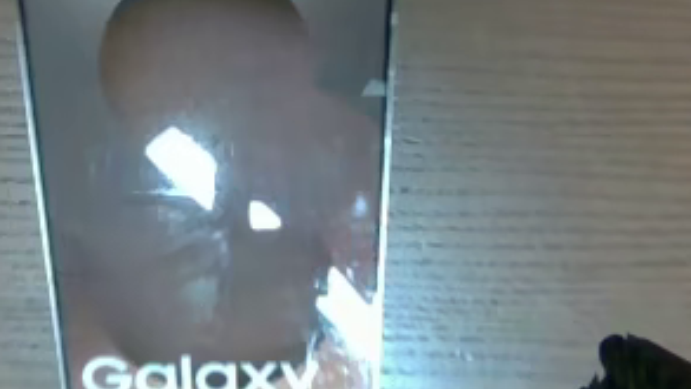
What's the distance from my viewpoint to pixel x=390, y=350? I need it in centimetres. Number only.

20.7

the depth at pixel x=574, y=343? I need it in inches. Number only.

8.4

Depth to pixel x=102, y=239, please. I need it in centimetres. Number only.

17.0

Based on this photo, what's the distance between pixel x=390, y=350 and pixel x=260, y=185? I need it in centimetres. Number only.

6.4

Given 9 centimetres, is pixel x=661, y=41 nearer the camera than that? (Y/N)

N

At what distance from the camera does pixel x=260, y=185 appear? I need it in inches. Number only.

6.7

